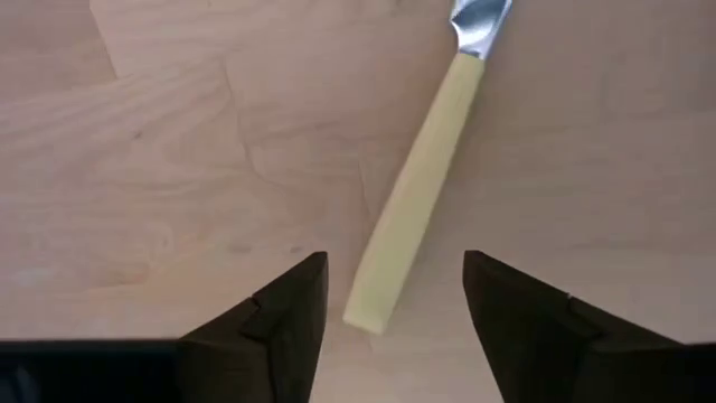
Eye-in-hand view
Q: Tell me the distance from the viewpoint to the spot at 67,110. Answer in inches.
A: 6.4
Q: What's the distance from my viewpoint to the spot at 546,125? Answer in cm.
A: 12.9
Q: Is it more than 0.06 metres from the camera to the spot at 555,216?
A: yes
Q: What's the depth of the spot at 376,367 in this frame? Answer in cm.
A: 18.9
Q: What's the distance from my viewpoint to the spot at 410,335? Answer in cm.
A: 17.7
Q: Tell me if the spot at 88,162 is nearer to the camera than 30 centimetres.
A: yes
